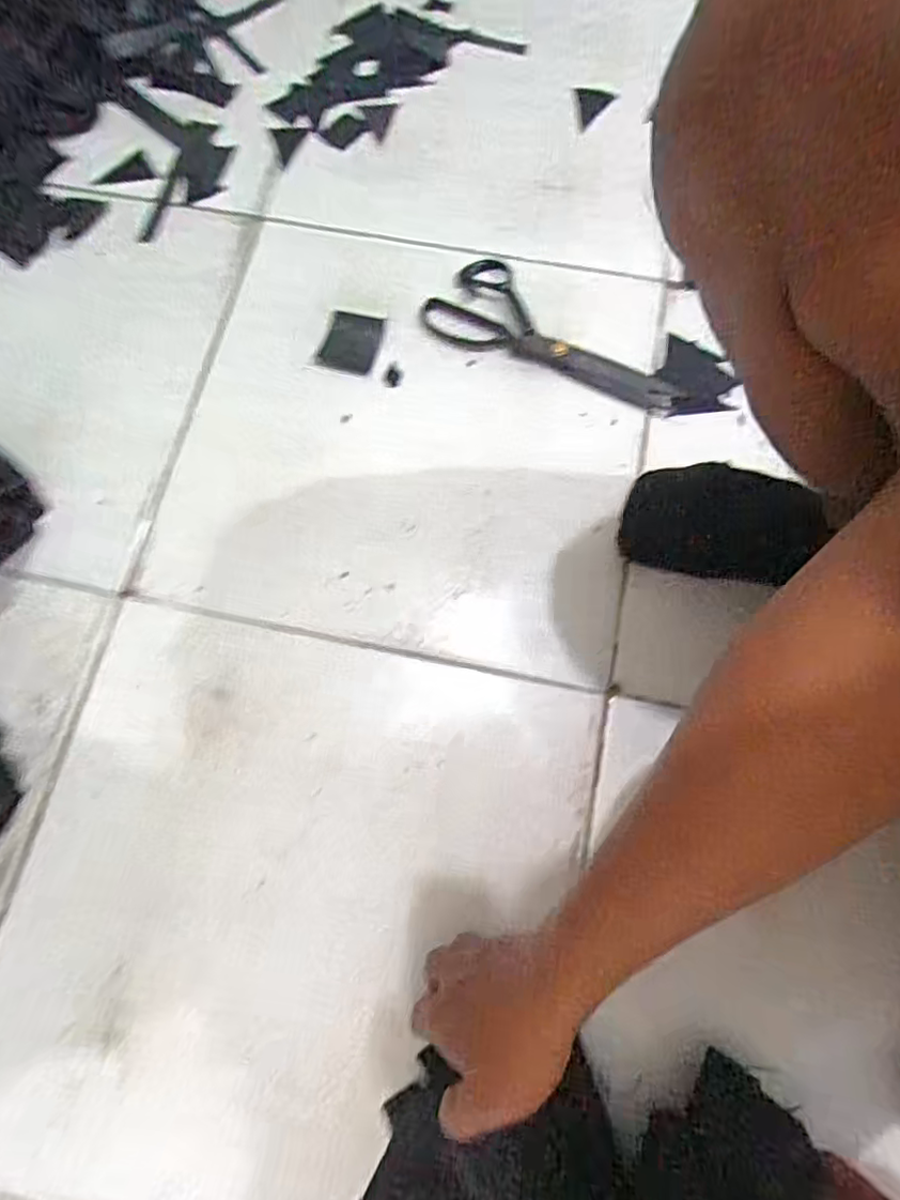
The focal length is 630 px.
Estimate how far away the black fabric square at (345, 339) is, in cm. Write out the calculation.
Opposite edges: (357, 313), (342, 373)
Actual size parallel to the image plane ≈ 5.6 cm
Size in pixels = √((357 − 342)² + (373 − 313)²) = 62 px
Distance from the camera = focal length × actual size / size in pixels = 630 × 5.6 / 62 = 56.9 cm
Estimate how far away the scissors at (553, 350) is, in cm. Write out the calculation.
Opposite edges: (421, 306), (687, 398)
Actual size parallel to the image plane ≈ 25.1 cm
Size in pixels = √((687 − 421)² + (398 − 306)²) = 281 px
Distance from the camera = focal length × actual size / size in pixels = 630 × 25.1 / 281 = 56.3 cm
